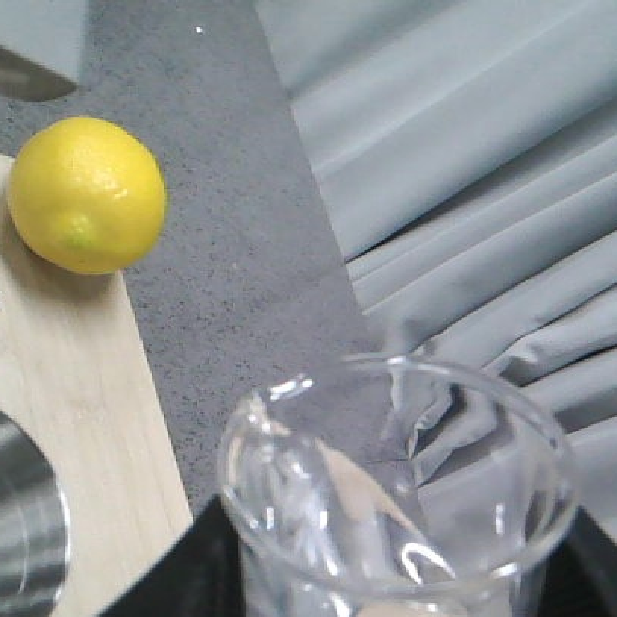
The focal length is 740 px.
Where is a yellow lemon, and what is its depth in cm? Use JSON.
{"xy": [87, 194], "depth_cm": 30.6}
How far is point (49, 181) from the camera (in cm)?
30.5
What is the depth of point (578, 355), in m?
0.61
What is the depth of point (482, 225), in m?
0.66
